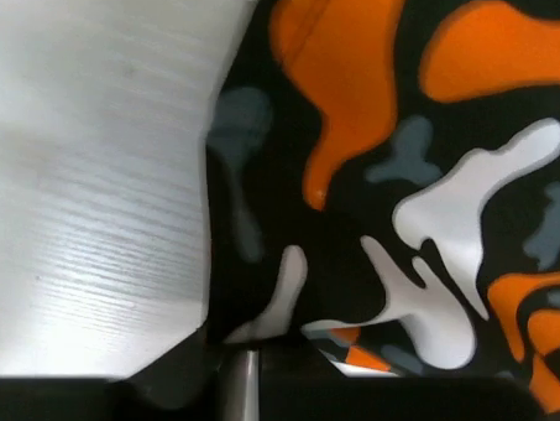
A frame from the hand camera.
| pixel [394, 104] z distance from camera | 3.7 inches |
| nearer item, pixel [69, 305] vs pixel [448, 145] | Pixel [448, 145] |
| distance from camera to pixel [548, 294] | 5.7 inches |
